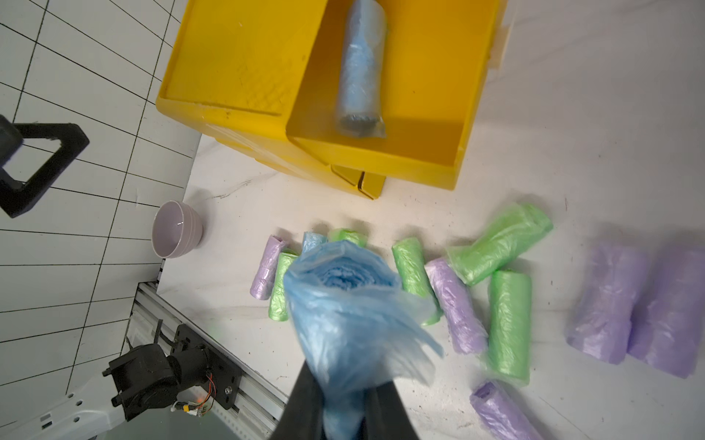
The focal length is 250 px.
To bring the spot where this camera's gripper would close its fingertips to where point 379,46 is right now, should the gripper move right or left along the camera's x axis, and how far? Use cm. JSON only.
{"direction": "right", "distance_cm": 3.1}

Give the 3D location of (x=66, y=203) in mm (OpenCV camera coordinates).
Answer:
(-560, -32, 497)

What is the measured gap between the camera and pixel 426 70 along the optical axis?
0.734ft

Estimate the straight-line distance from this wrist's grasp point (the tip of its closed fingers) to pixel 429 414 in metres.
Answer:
0.300

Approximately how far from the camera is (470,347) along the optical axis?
274 millimetres

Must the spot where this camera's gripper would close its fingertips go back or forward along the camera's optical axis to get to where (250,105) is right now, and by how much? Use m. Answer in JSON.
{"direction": "forward", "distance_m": 0.125}

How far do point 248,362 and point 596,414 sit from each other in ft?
1.557

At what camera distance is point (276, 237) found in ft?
1.444

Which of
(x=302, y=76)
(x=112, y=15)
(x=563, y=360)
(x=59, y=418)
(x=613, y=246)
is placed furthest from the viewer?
(x=112, y=15)

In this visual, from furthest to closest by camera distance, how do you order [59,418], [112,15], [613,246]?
[112,15] → [59,418] → [613,246]

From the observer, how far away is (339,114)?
0.723ft

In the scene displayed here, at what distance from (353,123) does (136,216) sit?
2.135 feet

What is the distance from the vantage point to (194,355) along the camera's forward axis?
18.00 inches

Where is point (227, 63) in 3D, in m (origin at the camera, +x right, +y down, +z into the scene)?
(-0.116, -0.145, 0.246)

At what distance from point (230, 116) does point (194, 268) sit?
439 millimetres

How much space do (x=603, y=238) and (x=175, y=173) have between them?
84.6 cm

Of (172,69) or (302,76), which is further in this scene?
(172,69)

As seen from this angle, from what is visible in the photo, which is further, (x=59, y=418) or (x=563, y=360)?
(x=59, y=418)

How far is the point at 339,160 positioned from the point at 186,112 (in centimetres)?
17.3

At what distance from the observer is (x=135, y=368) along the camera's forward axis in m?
0.374

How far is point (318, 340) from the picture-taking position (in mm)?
70

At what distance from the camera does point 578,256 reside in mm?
274

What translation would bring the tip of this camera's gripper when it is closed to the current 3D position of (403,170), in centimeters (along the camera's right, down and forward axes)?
(4.4, -8.5, 9.0)

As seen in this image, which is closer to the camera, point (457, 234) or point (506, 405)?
point (506, 405)

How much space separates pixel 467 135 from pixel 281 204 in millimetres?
374

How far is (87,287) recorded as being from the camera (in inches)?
21.82

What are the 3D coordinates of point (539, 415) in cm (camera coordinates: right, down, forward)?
(21.2, 19.8, 26.7)
